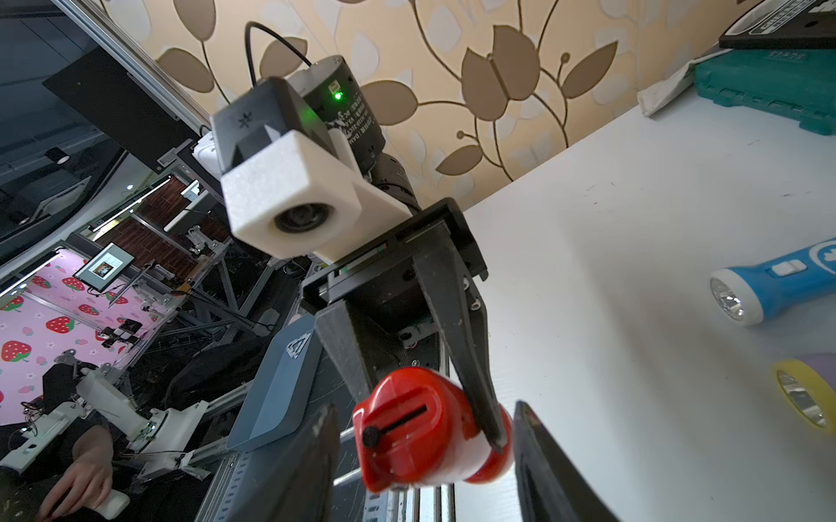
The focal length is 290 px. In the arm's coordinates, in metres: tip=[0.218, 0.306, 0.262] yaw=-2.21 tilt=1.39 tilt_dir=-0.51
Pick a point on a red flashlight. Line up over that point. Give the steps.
Red flashlight: pixel (422, 443)
Spot straight below the gripper: (442, 433)
Offset right in the picture ≈ -0.007 m
Offset up in the picture ≈ -0.003 m
Picture right, in the arm's axes = (cos(yaw), sin(yaw)) = (cos(-2.21), sin(-2.21)) = (-0.597, -0.803)
Picture up, in the arm's axes = (-sin(yaw), cos(yaw)) = (0.803, -0.597)
Move = offset right * picture right + offset up * picture up = -0.007 * (-0.597, -0.803) + (-0.003) * (0.803, -0.597) = (0.002, 0.007) m
New position = tip + move = (0.218, 0.306) + (0.002, 0.007) = (0.220, 0.313) m
Distance to move = sqrt(0.002^2 + 0.007^2) = 0.007 m
Already lined up (within 0.02 m)? 0.007 < 0.02, so yes
